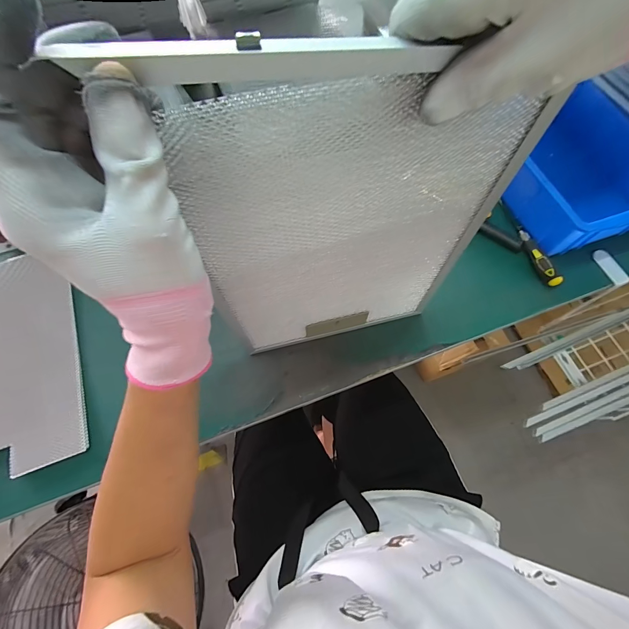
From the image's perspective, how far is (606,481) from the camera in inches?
39.73

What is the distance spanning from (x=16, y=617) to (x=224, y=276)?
0.947m

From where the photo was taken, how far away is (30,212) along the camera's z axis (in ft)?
0.407

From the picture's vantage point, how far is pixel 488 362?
3.935 feet

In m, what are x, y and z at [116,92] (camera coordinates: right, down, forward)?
(-0.072, -0.081, 0.117)

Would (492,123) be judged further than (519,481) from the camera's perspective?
No

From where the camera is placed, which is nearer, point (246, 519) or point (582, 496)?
point (246, 519)

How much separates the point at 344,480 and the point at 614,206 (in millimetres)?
647

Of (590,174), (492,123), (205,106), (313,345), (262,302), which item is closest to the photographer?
(205,106)

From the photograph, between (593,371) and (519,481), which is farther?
(519,481)

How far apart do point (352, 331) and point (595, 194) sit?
1.716ft

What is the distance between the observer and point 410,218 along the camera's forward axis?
10.29 inches

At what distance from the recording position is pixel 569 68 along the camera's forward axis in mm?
122

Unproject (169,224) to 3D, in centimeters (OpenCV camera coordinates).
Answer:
(-6.3, -3.9, 14.0)

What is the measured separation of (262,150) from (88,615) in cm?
32.9

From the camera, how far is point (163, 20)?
649 mm

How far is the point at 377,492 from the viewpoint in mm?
476

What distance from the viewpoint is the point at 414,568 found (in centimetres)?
26.6

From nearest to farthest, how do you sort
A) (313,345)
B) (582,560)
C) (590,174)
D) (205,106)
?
(205,106)
(313,345)
(590,174)
(582,560)

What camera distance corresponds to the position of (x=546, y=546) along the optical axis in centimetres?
109.6

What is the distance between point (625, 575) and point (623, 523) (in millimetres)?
158

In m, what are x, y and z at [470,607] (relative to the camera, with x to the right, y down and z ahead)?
(0.105, 0.197, 0.217)

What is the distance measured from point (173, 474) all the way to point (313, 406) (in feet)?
2.820
